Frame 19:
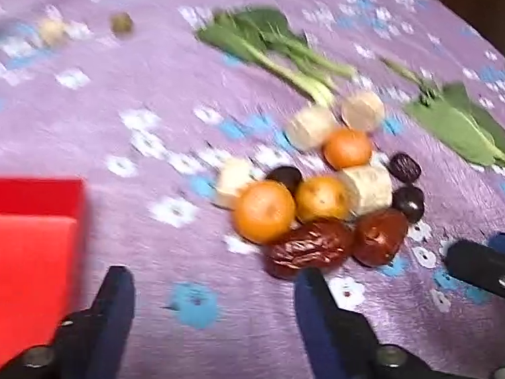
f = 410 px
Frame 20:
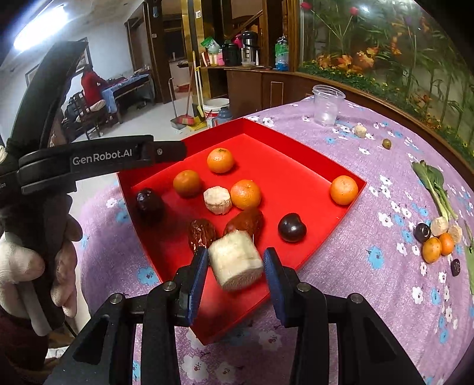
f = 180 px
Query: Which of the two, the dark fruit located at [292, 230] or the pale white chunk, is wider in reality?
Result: The pale white chunk
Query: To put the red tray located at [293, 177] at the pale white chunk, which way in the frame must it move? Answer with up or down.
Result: Down
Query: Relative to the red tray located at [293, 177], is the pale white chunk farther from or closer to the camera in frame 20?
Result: Closer
